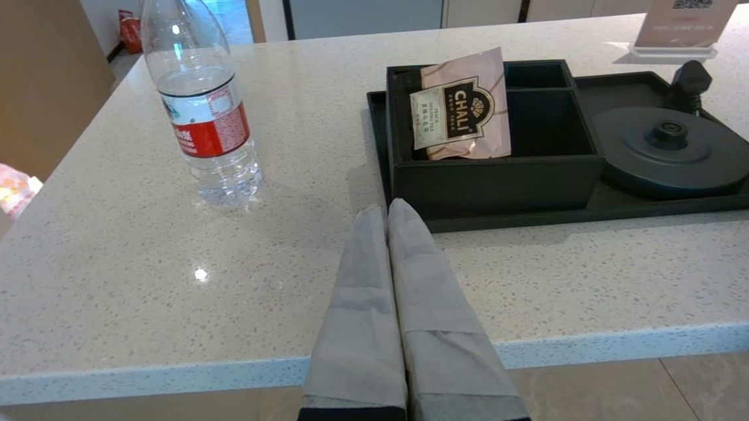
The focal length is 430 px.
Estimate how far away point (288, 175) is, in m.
0.44
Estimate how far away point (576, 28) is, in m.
0.67
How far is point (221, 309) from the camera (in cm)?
33.0
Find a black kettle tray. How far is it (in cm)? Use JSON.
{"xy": [633, 90], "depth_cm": 51.2}
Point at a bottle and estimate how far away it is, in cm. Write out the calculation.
Location: (185, 45)
Edges: (164, 106), (237, 86)
Span in pixels = sqrt((237 - 164)^2 + (106 - 86)^2) = 76 px
Physical span: about 5.8 cm
Depth = focal length * physical span / span in pixels = 430 * 5.8 / 76 = 32.8 cm
